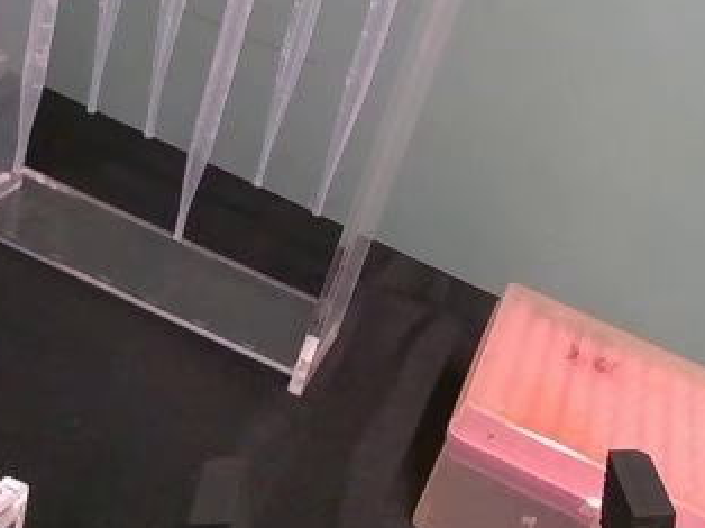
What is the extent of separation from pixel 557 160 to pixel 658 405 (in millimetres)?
382

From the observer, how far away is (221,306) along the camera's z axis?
1.147 feet

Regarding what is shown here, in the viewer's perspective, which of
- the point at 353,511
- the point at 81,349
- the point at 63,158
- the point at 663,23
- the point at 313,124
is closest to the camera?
the point at 353,511

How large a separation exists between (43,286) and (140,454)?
0.09 metres

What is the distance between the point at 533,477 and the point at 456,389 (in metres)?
0.09

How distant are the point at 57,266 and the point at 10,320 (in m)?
0.03

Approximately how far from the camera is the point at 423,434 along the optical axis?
325mm

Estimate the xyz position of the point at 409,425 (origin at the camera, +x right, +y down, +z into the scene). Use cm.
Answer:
(2.1, 5.8, 32.8)

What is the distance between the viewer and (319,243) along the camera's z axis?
404 mm

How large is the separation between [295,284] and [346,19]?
1.176ft

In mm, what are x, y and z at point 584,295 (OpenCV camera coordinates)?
(181, 24, 693)

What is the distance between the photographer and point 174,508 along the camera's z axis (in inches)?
10.78

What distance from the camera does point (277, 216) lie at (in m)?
0.41

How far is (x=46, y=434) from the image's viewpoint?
0.921 ft

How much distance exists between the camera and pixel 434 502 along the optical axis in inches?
11.15

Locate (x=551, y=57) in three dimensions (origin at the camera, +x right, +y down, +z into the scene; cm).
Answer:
(14.0, -14.6, 61.2)

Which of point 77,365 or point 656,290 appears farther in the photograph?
point 656,290

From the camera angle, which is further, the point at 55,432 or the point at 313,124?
the point at 313,124

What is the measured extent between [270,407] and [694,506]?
14.1 centimetres

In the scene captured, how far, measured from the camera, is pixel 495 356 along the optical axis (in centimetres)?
28.3

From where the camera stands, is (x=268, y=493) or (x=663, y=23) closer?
(x=268, y=493)

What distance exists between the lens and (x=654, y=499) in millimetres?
152

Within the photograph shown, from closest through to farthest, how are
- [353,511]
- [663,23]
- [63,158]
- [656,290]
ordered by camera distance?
[353,511], [63,158], [663,23], [656,290]
